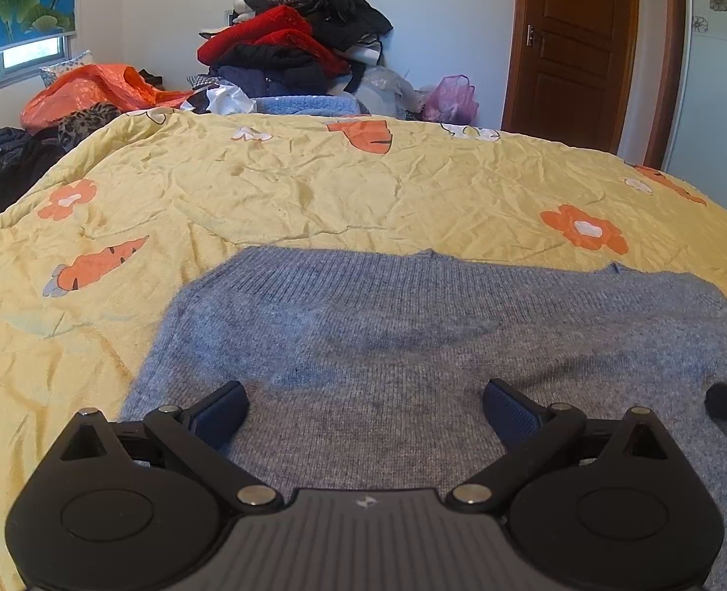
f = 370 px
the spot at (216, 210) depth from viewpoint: 29.1 cm
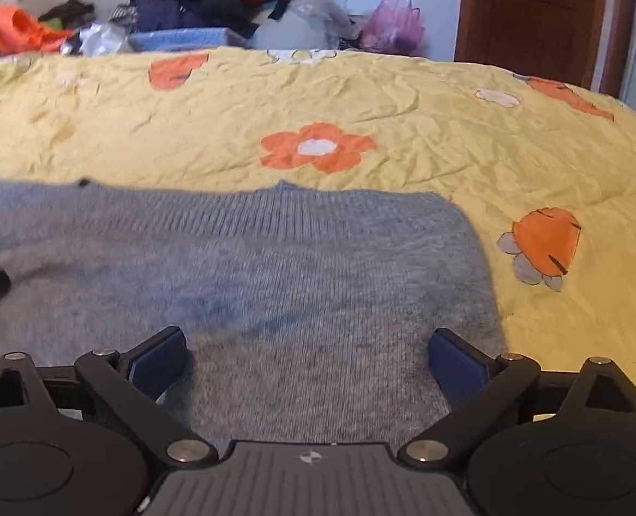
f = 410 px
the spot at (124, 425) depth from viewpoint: 6.1 cm
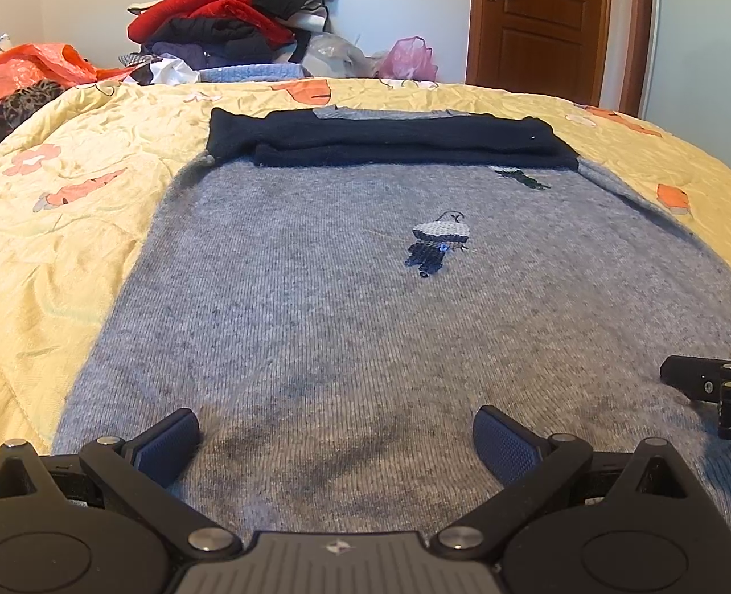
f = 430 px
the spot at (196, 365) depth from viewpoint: 16.0 cm
